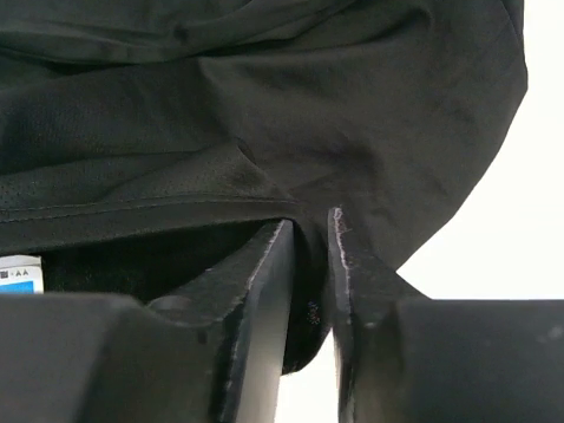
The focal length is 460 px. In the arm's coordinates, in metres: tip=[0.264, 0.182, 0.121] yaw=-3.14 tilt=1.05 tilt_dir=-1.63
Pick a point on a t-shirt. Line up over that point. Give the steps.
T-shirt: pixel (195, 62)
Where the gripper would land: (298, 229)
Gap right in the picture ≈ -0.056 m
Gap up in the picture ≈ 0.085 m
Picture right, in the arm's axes = (cos(yaw), sin(yaw)) = (cos(-3.14), sin(-3.14)) = (-1.000, -0.002)
Picture up, in the arm's axes = (-sin(yaw), cos(yaw)) = (0.002, -1.000)
Move = gap right × picture right + gap up × picture up = -0.056 × (-1.000, -0.002) + 0.085 × (0.002, -1.000) = (0.056, -0.085) m
Target = tip + move = (0.264, 0.182) + (0.056, -0.085) = (0.320, 0.097) m
Distance to move = √(0.056² + (-0.085)²) = 0.102 m
Lined up to begin with (within 0.02 m)? 0.102 ≥ 0.02, so no
